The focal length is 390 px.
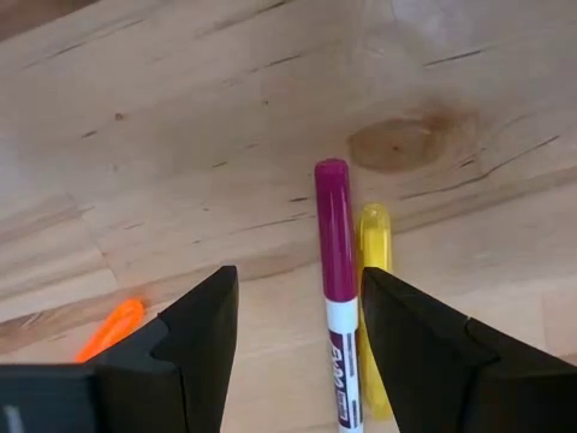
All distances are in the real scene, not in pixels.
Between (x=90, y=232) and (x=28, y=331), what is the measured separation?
56 mm

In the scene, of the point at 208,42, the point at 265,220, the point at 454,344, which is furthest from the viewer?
the point at 265,220

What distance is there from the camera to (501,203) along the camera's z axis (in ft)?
0.416

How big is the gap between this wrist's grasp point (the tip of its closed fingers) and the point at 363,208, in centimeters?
3.4

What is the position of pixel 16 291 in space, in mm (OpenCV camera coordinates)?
(-104, 29, 142)

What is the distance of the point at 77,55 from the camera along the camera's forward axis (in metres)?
0.110

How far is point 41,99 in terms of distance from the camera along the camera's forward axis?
0.114m

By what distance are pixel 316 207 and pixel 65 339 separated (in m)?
0.114

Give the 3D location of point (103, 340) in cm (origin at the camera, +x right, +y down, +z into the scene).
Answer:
(-7.0, 4.7, 14.3)

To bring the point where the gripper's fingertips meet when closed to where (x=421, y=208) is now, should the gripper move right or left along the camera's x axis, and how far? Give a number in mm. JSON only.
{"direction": "right", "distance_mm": 38}

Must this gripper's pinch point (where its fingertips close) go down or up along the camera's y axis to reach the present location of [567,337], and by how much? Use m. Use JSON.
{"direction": "down", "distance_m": 0.025}

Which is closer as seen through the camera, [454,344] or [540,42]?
[454,344]

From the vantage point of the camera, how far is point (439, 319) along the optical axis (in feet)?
0.250

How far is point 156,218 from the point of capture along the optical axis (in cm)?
13.0

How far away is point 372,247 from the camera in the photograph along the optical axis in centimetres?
12.6

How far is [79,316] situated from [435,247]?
134 millimetres

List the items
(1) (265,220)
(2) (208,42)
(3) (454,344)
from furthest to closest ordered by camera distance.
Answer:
(1) (265,220) → (2) (208,42) → (3) (454,344)

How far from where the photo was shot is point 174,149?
4.74 inches

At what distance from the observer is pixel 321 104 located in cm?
11.5

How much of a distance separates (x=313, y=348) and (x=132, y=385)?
120 mm

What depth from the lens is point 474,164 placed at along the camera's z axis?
122 mm

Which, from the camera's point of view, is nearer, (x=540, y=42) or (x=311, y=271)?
(x=540, y=42)

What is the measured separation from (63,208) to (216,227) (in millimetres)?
53

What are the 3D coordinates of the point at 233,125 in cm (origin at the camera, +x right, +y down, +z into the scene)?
(-1.7, -2.7, 11.7)

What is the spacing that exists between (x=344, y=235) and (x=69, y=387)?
98 mm

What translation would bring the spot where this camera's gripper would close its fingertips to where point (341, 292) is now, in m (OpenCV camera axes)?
(0.012, 0.005, 0.021)
